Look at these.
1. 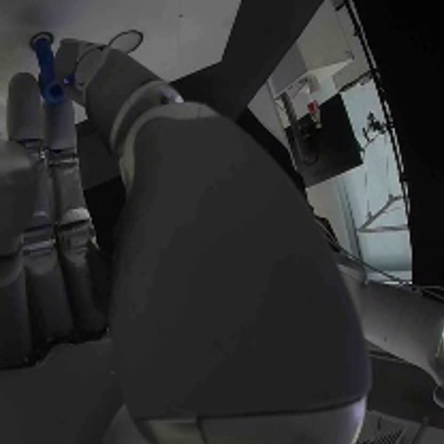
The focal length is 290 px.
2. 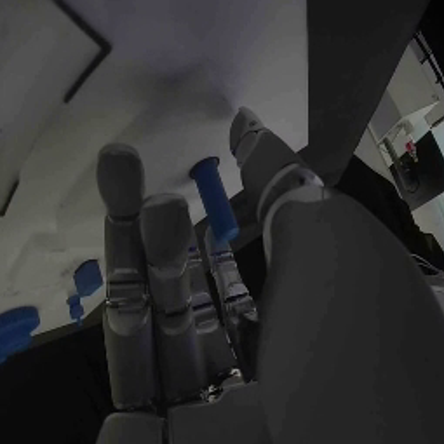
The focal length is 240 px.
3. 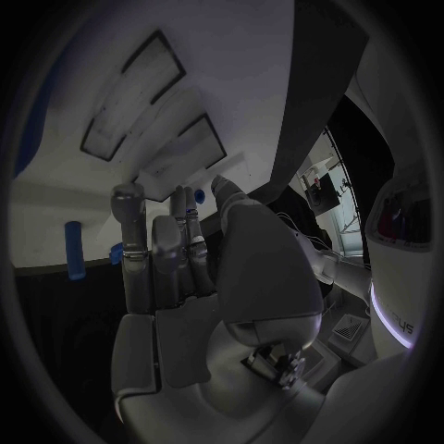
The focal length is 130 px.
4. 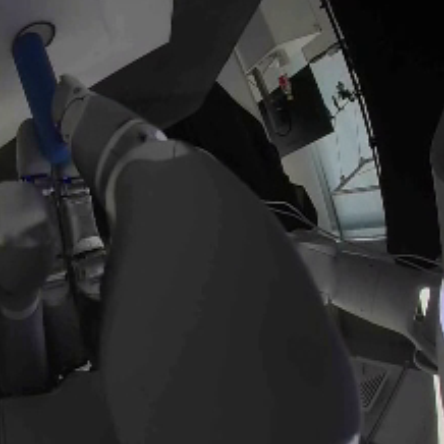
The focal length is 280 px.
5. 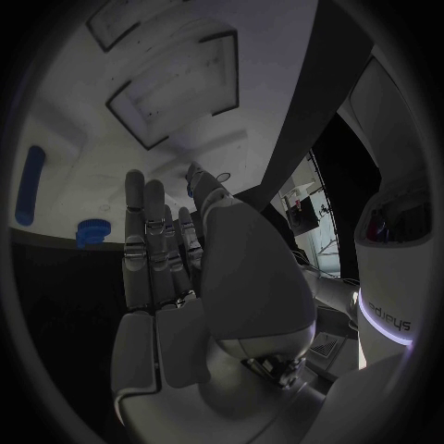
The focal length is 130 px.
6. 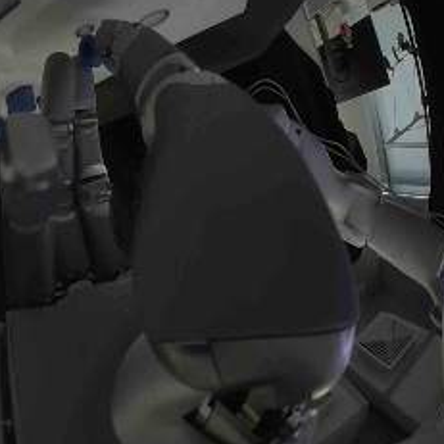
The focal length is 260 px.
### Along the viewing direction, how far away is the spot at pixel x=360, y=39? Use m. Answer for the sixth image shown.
1.25

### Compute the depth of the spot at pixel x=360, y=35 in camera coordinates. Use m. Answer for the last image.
1.24

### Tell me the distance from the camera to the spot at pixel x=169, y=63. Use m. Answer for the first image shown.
0.20

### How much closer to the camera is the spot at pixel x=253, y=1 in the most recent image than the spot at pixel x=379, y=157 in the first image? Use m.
2.48

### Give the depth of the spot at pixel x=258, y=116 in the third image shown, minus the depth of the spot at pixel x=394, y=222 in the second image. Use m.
-0.94

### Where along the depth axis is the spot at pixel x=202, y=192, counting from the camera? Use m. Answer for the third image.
0.15

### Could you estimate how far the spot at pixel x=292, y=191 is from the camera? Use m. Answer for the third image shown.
1.24

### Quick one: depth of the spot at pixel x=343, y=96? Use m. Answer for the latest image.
1.51

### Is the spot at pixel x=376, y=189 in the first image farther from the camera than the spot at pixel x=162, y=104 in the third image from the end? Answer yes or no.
yes

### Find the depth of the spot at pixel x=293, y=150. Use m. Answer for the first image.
1.71

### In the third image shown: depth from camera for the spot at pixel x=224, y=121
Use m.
0.08

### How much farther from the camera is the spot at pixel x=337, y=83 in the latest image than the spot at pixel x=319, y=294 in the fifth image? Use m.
1.16

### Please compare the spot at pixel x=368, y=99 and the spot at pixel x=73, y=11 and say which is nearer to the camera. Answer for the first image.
spot at pixel x=73, y=11

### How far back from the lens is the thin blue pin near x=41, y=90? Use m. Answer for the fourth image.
0.10

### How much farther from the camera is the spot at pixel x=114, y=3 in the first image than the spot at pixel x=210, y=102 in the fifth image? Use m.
0.05

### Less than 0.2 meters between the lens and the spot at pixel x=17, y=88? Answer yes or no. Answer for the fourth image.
yes

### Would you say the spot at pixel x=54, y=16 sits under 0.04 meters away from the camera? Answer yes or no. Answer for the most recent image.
no

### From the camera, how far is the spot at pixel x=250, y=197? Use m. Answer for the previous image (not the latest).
0.33

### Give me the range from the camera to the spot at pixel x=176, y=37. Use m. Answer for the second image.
0.08

